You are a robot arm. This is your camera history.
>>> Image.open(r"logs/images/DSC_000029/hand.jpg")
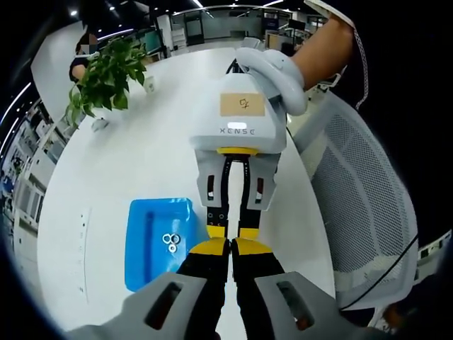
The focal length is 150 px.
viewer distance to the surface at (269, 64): 7 cm
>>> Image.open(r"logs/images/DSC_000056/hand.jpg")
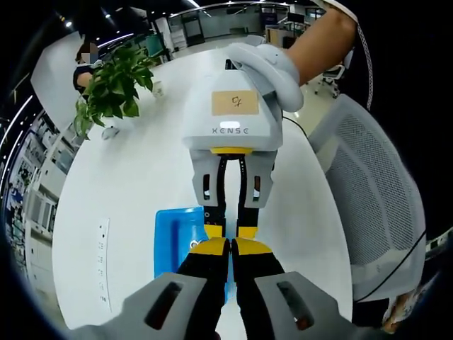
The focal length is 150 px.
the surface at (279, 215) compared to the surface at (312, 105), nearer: the surface at (279, 215)
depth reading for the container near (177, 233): 27 cm
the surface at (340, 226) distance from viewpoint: 23 cm
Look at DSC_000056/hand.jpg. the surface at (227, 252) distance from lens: 10 cm
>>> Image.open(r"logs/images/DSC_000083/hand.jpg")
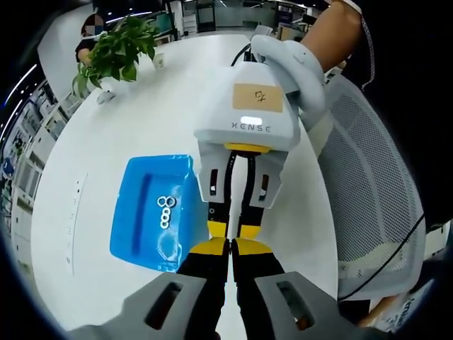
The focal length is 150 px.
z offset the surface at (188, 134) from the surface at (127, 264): 14 cm
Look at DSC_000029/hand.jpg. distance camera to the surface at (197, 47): 388 cm
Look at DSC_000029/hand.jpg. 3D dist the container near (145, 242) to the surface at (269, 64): 32 cm
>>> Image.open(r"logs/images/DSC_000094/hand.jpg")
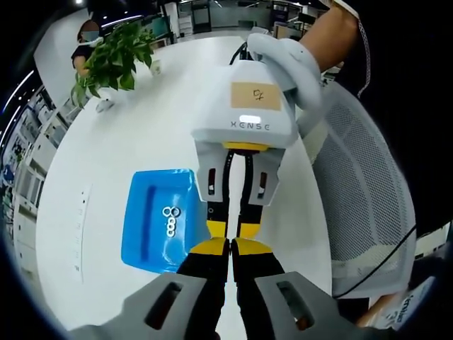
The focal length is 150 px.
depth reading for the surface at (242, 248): 9 cm
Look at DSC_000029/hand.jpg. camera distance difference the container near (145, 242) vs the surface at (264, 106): 15 cm
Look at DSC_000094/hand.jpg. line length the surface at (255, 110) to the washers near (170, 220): 24 cm
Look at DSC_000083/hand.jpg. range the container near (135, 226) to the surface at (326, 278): 33 cm
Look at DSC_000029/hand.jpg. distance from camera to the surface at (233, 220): 26 cm
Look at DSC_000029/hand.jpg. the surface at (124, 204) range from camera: 28 cm
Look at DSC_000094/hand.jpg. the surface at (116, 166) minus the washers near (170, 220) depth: 7 cm
